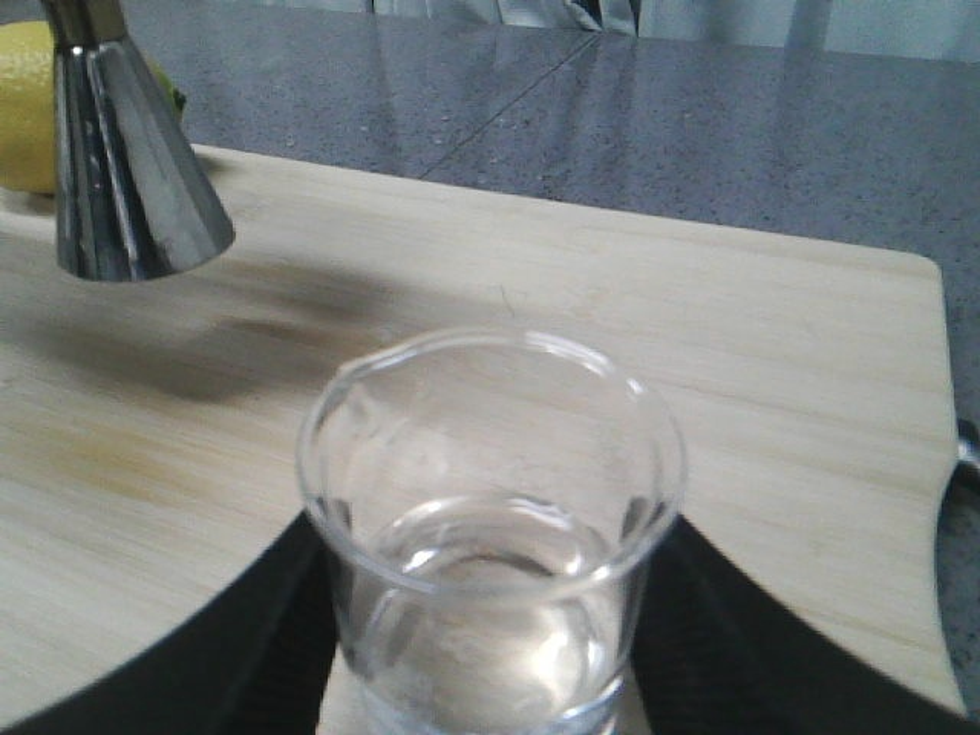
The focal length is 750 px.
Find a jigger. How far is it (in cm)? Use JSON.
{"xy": [141, 213], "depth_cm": 17.8}
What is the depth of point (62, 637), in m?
0.141
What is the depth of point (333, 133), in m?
0.405
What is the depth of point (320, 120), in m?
0.423
